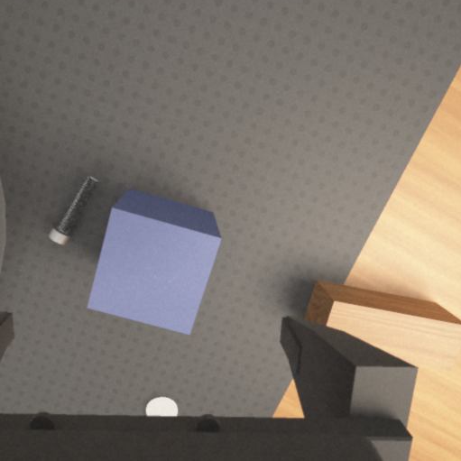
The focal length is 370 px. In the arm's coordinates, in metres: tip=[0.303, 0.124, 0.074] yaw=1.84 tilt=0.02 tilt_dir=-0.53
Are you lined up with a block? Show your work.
Block: at (155, 261)
Spot straight below the gripper: (159, 263)
Gap right in the image ≈ -0.002 m
Gap up in the image ≈ 0.001 m
Image right, in the arm's axes = (cos(yaw), sin(yaw)) = (cos(1.84), sin(1.84)) = (-0.266, 0.964)
Image up, in the arm's axes = (-sin(yaw), cos(yaw)) = (-0.964, -0.266)
Move = gap right * image right + gap up * image up = -0.002 * (-0.266, 0.964) + 0.001 * (-0.964, -0.266) = (0.000, -0.002) m
Goal = tip + move = (0.303, 0.124) + (0.000, -0.002) = (0.303, 0.122) m
Distance to move = sqrt(0.000^2 + (-0.002)^2) = 0.002 m
Lined up (within 0.02 m)? 0.002 < 0.02, so yes
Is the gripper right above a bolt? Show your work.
Bolt: at (71, 215)
Spot straight below the gripper: (159, 263)
Gap right in the image ≈ -0.059 m
Gap up in the image ≈ 0.012 m
Image right, in the arm's axes = (cos(yaw), sin(yaw)) = (cos(1.84), sin(1.84)) = (-0.266, 0.964)
Image up, in the arm's axes = (-sin(yaw), cos(yaw)) = (-0.964, -0.266)
Move = gap right * image right + gap up * image up = -0.059 * (-0.266, 0.964) + 0.012 * (-0.964, -0.266) = (0.004, -0.060) m
Goal = tip + move = (0.303, 0.124) + (0.004, -0.060) = (0.307, 0.064) m
Distance to move = sqrt(0.004^2 + (-0.060)^2) = 0.060 m
Lined up (within 0.02 m)? 0.060 >= 0.02, so no
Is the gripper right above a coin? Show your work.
Coin: at (161, 407)
Spot straight below the gripper: (159, 263)
Gap right in the image ≈ -0.001 m
Gap up in the image ≈ -0.138 m
Image right, in the arm's axes = (cos(yaw), sin(yaw)) = (cos(1.84), sin(1.84)) = (-0.266, 0.964)
Image up, in the arm's axes = (-sin(yaw), cos(yaw)) = (-0.964, -0.266)
Move = gap right * image right + gap up * image up = -0.001 * (-0.266, 0.964) + (-0.138) * (-0.964, -0.266) = (0.133, 0.036) m
Goal = tip + move = (0.303, 0.124) + (0.133, 0.036) = (0.436, 0.160) m
Distance to move = sqrt(0.133^2 + 0.036^2) = 0.138 m
Lined up (within 0.02 m)? 0.138 >= 0.02, so no
